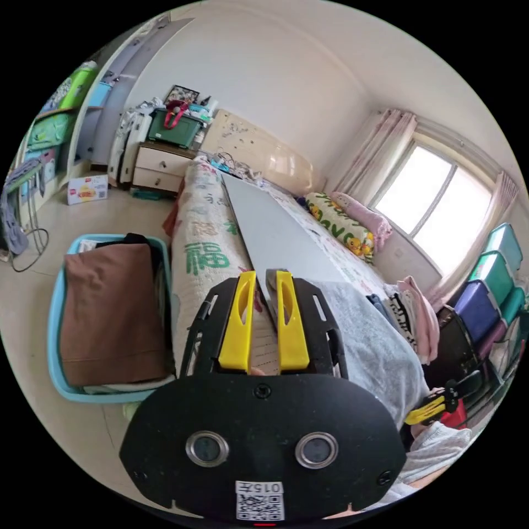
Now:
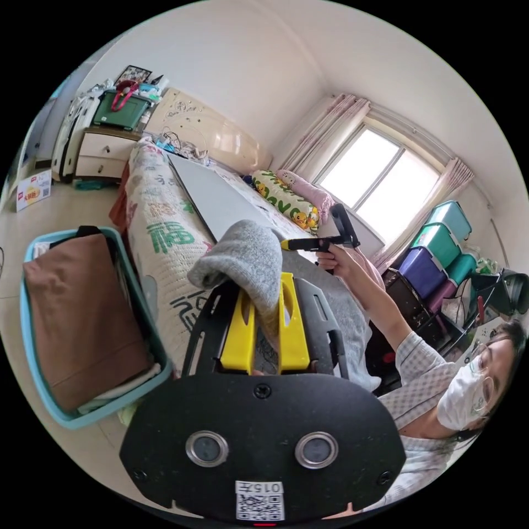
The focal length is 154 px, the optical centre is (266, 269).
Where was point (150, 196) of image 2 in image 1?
[196, 215]
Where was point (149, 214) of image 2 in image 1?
[190, 232]
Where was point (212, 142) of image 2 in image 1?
[267, 164]
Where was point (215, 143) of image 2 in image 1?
[270, 165]
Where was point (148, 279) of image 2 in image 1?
[175, 298]
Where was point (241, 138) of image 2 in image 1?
[295, 160]
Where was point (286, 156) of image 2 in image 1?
[340, 178]
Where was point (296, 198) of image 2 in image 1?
[351, 222]
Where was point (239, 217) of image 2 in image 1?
[285, 242]
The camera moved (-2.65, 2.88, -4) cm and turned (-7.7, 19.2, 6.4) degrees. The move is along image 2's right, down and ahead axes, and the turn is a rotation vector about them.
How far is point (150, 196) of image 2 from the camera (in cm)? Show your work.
In image 1: (196, 215)
Lens distortion: too large to triangulate
Estimated depth ~ 37.4 cm
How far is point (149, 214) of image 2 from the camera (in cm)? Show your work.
In image 1: (190, 232)
Lens distortion: too large to triangulate
Estimated depth ~ 32.0 cm
